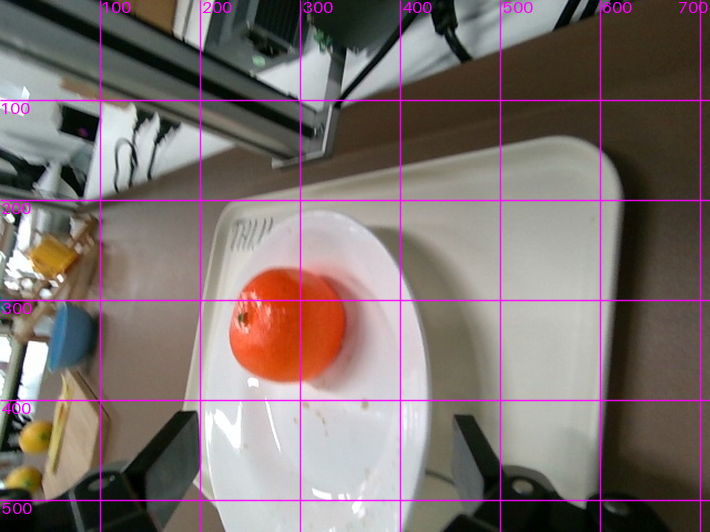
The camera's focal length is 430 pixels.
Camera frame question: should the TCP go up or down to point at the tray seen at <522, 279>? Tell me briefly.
It's up.
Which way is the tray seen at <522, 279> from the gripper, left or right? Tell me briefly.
Easy: right.
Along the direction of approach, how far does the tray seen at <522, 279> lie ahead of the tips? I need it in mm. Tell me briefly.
43 mm.
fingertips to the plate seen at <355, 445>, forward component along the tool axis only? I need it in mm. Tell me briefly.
About 91 mm.
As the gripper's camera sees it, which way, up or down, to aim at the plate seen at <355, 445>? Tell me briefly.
It's down.
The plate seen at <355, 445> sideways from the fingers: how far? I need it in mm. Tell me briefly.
My estimate is 10 mm to the right.
